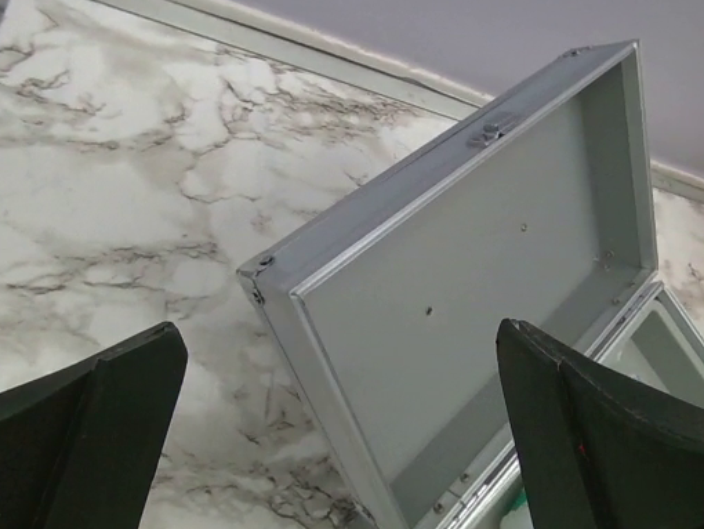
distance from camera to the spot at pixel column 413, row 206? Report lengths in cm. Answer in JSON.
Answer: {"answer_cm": 20.7}
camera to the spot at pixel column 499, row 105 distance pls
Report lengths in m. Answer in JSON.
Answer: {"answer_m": 0.268}
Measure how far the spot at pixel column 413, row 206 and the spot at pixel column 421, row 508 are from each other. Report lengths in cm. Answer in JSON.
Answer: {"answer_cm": 15.7}
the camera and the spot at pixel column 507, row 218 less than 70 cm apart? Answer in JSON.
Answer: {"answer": true}
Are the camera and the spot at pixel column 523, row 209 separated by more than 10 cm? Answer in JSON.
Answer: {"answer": true}
